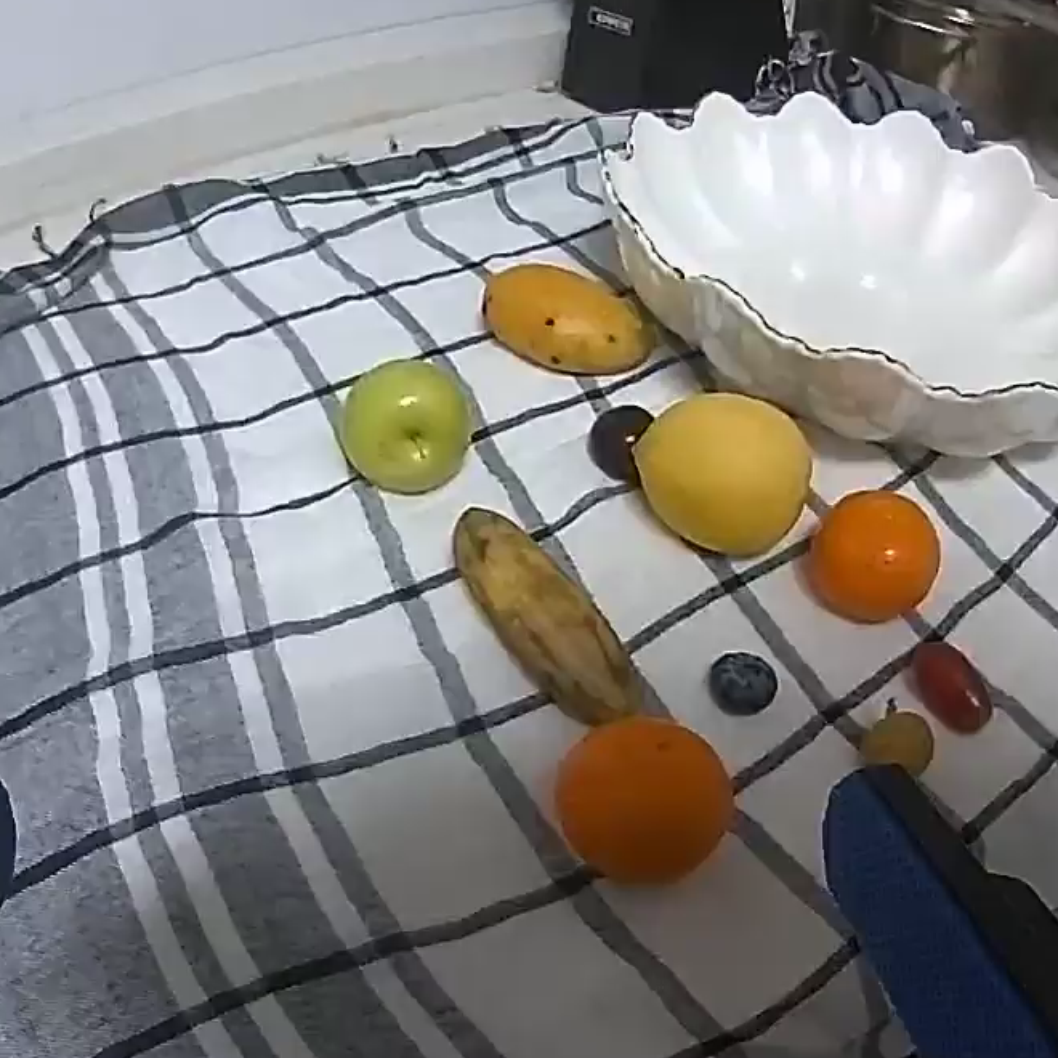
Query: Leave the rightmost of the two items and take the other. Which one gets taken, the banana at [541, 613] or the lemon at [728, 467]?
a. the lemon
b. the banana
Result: b
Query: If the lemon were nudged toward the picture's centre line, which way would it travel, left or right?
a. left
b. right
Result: a
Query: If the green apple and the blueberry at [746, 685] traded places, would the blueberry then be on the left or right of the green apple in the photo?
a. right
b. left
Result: b
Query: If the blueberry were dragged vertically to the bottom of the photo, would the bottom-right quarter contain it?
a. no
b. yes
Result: b
